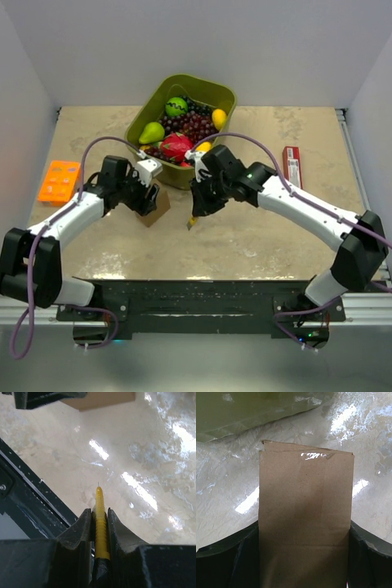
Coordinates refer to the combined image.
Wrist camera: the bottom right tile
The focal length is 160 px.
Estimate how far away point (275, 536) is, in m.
0.10
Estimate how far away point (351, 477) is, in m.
0.10
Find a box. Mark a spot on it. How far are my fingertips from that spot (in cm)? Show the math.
Where the fingertips would meet: at (306, 517), depth ≈ 14.8 cm
Box: at (305, 522), depth ≈ 10.4 cm
Ahead = object depth − fingertip depth = 10.4 − 14.8 = -4.4 cm
Right of the fingertips ≈ 0.2 cm
Down from the fingertips ≈ -0.4 cm
Straight-line distance = √(ahead² + right² + down²) = √((-4.4)² + 0.2² + (-0.4)²) = 4.4 cm
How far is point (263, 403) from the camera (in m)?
0.12
